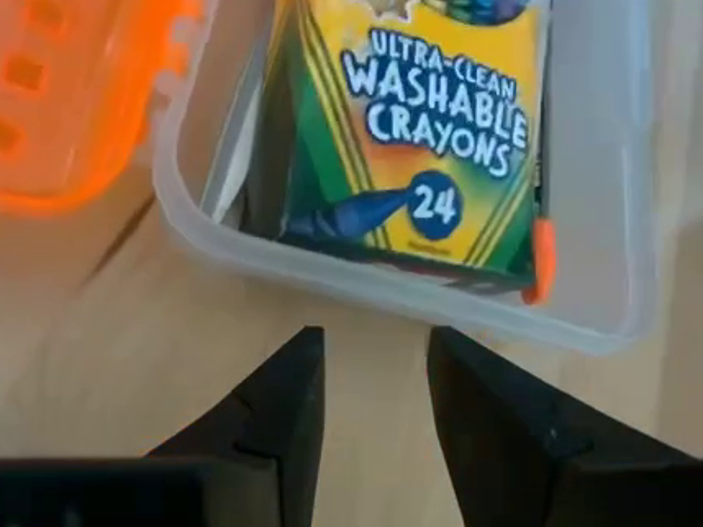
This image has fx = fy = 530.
viewer distance to point column 20, row 226	4.5in
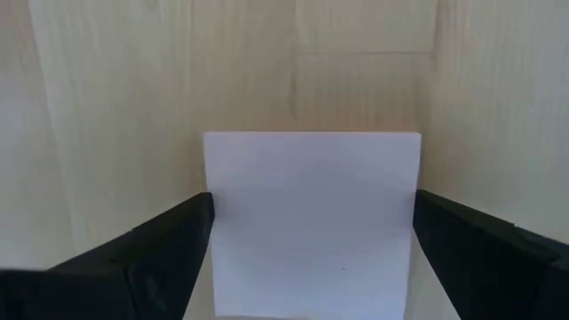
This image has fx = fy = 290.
viewer distance to point column 200, row 133	4.1in
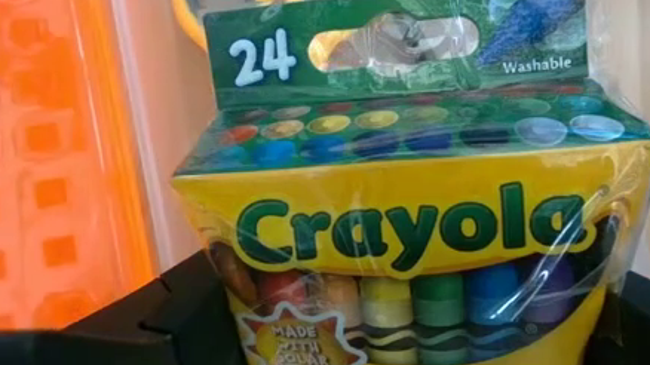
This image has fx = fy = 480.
viewer distance to point column 420, row 254	2.7in
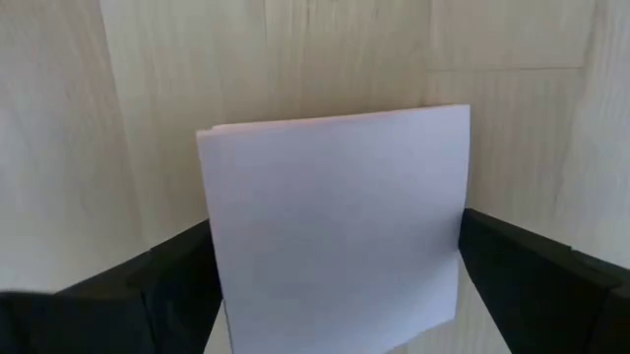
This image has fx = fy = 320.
viewer distance to point column 139, row 83	3.6in
